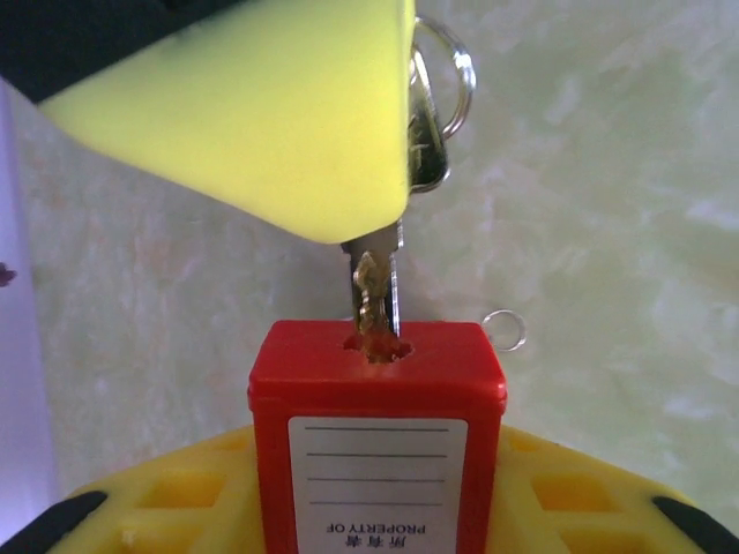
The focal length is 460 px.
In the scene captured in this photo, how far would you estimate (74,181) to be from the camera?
495 mm

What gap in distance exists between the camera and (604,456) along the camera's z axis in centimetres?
21.8

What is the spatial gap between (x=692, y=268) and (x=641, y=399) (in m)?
0.065

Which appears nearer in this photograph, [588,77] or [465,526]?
[465,526]

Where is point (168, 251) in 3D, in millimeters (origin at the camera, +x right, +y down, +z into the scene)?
(-180, -23, 403)

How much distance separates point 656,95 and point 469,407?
218mm

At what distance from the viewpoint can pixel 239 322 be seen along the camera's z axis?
35.3 centimetres

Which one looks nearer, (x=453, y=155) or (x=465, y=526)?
(x=465, y=526)

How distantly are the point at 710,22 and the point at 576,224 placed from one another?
0.104m

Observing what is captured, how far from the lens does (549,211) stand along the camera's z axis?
236mm

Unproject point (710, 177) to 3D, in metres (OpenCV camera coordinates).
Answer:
(0.152, -0.044, 0.200)

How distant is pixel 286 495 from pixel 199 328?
333 mm

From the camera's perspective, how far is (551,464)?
69 millimetres

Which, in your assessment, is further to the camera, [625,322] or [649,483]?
[625,322]

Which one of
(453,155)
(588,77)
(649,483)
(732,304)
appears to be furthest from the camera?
(453,155)

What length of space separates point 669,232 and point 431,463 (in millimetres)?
196

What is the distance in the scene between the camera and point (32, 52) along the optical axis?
0.124ft

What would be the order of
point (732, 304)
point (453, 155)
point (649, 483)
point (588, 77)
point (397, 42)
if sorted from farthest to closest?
point (453, 155) > point (588, 77) > point (732, 304) > point (649, 483) > point (397, 42)

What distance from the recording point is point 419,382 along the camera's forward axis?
0.065 metres

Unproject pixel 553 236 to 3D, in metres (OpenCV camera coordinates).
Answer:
(0.095, -0.021, 0.234)

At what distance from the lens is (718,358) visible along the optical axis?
0.197m

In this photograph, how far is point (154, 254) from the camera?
1.358 feet

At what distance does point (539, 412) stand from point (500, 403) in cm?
19.1
